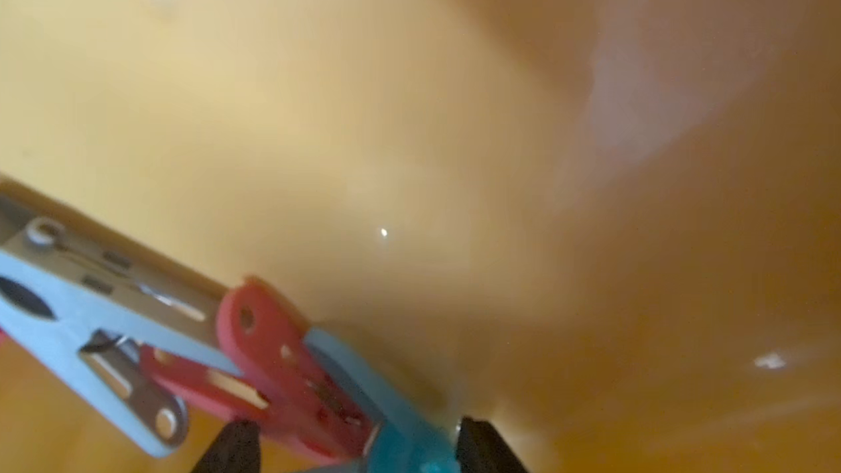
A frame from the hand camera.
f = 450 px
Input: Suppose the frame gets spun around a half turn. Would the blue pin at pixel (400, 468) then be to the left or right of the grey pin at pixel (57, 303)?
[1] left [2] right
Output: 1
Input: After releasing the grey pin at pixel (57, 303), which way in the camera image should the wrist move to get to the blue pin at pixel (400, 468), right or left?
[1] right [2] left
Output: 1
